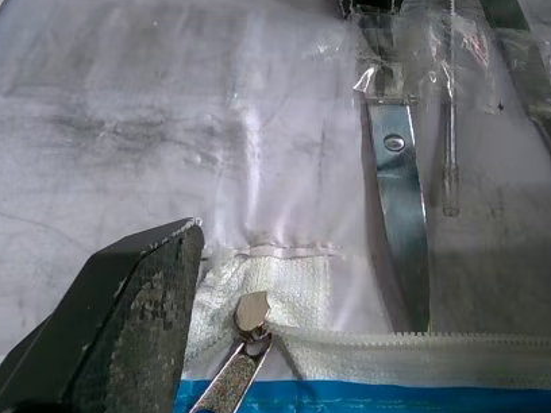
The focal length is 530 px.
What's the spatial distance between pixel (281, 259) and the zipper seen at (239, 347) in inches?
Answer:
0.8
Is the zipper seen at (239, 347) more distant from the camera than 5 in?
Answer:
No.
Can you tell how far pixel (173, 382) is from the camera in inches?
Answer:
3.4
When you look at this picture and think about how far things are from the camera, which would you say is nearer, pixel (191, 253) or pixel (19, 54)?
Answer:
pixel (191, 253)
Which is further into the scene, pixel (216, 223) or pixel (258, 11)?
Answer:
pixel (258, 11)
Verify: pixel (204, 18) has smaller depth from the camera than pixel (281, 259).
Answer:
No.
